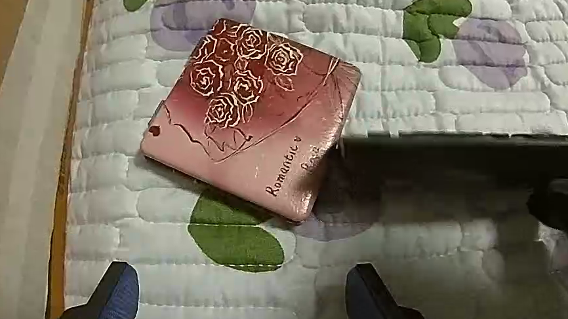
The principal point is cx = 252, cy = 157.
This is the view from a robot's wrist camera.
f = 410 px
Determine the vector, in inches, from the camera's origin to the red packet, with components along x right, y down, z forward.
[0.3, -0.8, 5.5]

